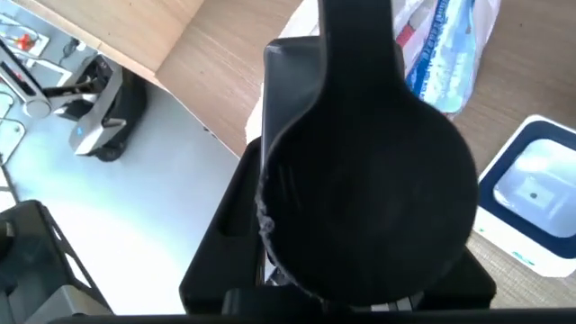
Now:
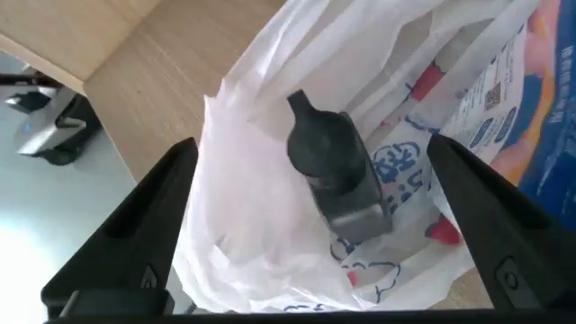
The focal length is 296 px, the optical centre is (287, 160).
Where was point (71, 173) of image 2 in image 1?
[119, 167]
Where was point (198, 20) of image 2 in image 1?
[236, 13]
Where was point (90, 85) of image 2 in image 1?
[160, 74]
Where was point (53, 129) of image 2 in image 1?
[100, 129]
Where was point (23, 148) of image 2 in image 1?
[79, 149]
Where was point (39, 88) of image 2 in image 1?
[82, 95]
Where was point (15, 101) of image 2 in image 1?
[64, 110]
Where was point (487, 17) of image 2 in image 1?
out of view
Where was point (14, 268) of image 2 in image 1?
[86, 252]
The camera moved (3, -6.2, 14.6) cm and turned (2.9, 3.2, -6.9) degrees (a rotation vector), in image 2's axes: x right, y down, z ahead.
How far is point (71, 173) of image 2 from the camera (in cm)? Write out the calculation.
In image 1: (119, 167)
Lens distortion: small
With the camera's turn undone = (119, 167) rotated by (-2.9, -3.2, 6.9) degrees = (96, 160)
Disparity in x = 96 − 71 = 25 px
Pixels from centre = 96 − 287 = -191 px
Depth = (focal length × move right − pixels from centre × move ahead) ÷ disparity = (296 × 3 − (-191) × 14.6) ÷ 25 = (888 − (-2788.6)) ÷ 25 = 3676.6 ÷ 25 = 147.1 cm
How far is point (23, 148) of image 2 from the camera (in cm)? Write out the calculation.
In image 1: (79, 149)
Lens distortion: small
With the camera's turn undone = (79, 149) rotated by (-2.9, -3.2, 6.9) degrees = (56, 137)
Disparity in x = 56 − 23 = 33 px
Pixels from centre = 56 − 287 = -231 px
Depth = (focal length × move right − pixels from centre × move ahead) ÷ disparity = (296 × 3 − (-231) × 14.6) ÷ 33 = (888 − (-3372.6)) ÷ 33 = 4260.6 ÷ 33 = 129.1 cm
